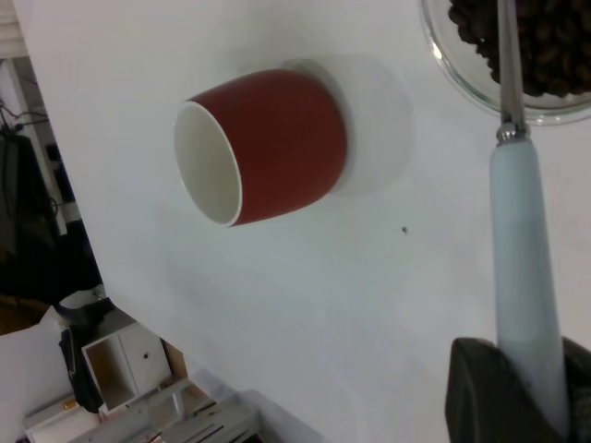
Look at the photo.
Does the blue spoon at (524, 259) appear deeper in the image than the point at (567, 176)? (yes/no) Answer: no
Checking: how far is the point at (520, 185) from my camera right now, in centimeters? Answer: 11.6cm, roughly.
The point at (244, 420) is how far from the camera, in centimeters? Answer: 138.0cm, roughly.
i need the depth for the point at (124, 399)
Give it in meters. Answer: Depth: 3.261m.
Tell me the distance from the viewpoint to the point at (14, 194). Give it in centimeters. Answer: Roughly 131.3cm from the viewpoint.
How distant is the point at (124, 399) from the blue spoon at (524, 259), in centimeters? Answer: Roughly 345.0cm in a straight line.
